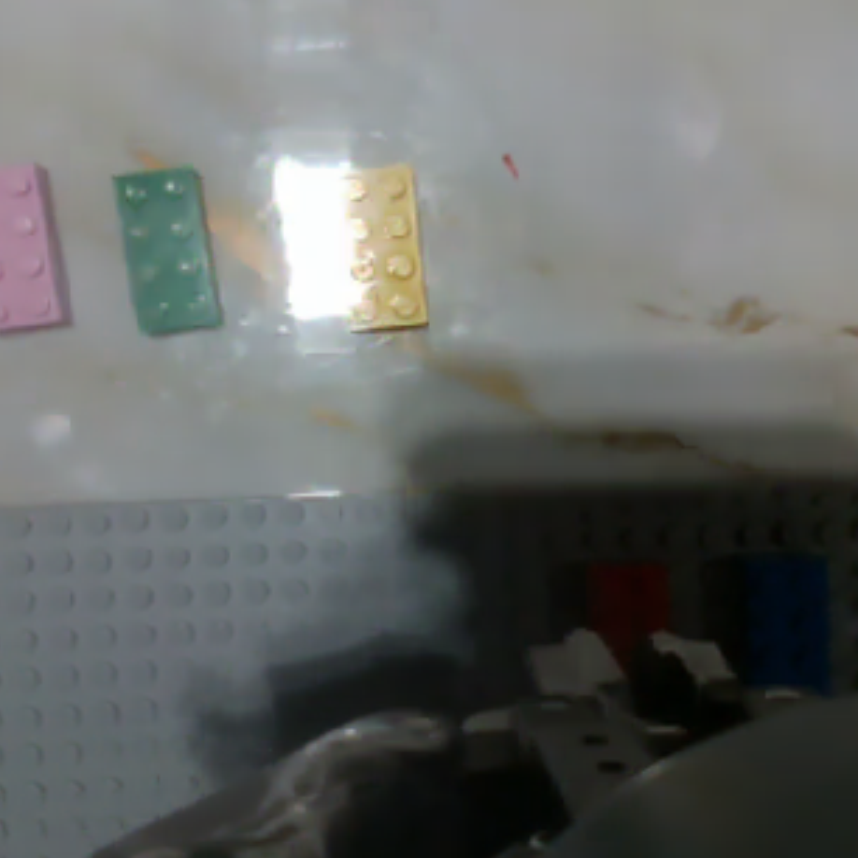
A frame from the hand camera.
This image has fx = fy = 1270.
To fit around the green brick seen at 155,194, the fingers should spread 0.6 in.
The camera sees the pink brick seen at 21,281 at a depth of 10.0 in.
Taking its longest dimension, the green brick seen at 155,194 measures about 1.2 in.
